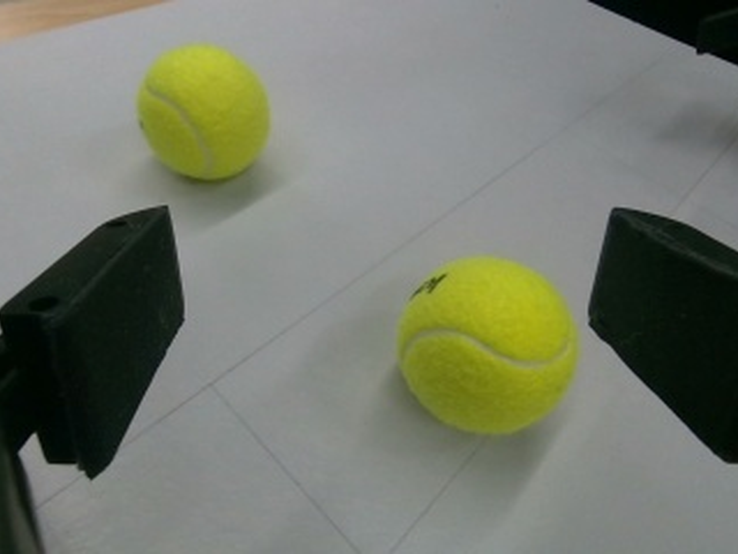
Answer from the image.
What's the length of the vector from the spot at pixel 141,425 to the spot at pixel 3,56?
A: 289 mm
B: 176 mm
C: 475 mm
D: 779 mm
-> A: 289 mm
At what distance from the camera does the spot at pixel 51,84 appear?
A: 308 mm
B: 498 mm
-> A: 308 mm
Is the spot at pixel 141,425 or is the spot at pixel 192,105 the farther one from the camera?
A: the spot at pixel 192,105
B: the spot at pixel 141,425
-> A: the spot at pixel 192,105
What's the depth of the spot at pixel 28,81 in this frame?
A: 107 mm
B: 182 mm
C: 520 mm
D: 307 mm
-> D: 307 mm
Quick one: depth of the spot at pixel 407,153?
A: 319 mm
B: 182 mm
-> A: 319 mm
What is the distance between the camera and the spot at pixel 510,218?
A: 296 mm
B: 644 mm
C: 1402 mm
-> A: 296 mm
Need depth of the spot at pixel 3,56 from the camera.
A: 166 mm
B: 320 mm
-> B: 320 mm
